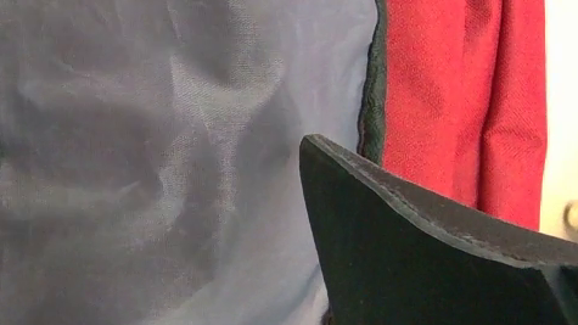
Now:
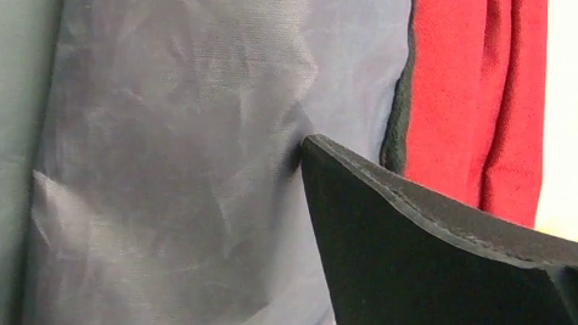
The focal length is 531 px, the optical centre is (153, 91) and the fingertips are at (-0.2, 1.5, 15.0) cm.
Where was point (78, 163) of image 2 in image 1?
[16, 138]
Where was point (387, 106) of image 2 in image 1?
[360, 72]
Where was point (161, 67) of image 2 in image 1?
[87, 35]
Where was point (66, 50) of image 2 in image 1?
out of view
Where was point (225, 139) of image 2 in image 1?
[163, 109]
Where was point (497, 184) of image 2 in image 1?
[496, 148]
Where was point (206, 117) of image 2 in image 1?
[139, 86]
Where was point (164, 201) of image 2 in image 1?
[107, 175]
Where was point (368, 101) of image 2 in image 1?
[331, 65]
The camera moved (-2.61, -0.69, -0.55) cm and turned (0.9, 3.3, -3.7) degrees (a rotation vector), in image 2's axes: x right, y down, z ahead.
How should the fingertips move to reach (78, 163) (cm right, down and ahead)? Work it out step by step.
Match in image 1: (16, 138)
Lens distortion: small
With the camera's turn undone = (16, 138) rotated by (-0.9, -3.3, 3.7) degrees = (-20, 137)
Parallax in x = -20 − 78 = -98 px
Pixels from centre = -20 − 153 = -173 px
Depth = (focal length × move right − pixels from centre × move ahead) / parallax = (531 × (-2.61) − (-173) × (-0.55)) / (-98) = (-1385.91 − 95.15) / (-98) = -1481.06 / (-98) = 15.1 cm
Right of the camera = (x − centre x) × depth / focal length = (78 − 153) × 15.1 / 531 = -2.1 cm
Down from the camera = (y − centre y) × depth / focal length = (163 − 91) × 15.1 / 531 = 2.0 cm
Offset = (right, down, depth) − fingertips = (-2.1, 2.0, 15.1) − (-0.2, 1.5, 15.0) = (-1.9, 0.5, 0.1) cm
Between the fingers? yes
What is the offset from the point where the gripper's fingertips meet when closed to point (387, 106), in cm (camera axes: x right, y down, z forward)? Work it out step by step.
Match in image 1: (360, 72)
Lens distortion: small
With the camera's turn undone = (360, 72) rotated by (-0.9, -3.3, 3.7) degrees = (326, 93)
Parallax in x = 326 − 387 = -61 px
Pixels from centre = 326 − 153 = 173 px
Depth = (focal length × move right − pixels from centre × move ahead) / parallax = (531 × (-2.61) − 173 × (-0.55)) / (-61) = (-1385.91 − (-95.15)) / (-61) = -1290.76 / (-61) = 21.2 cm
Right of the camera = (x − centre x) × depth / focal length = (387 − 153) × 21.2 / 531 = 9.3 cm
Down from the camera = (y − centre y) × depth / focal length = (106 − 91) × 21.2 / 531 = 0.6 cm
Offset = (right, down, depth) − fingertips = (9.3, 0.6, 21.2) − (-0.2, 1.5, 15.0) = (9.5, -0.9, 6.2) cm
Between the fingers? no
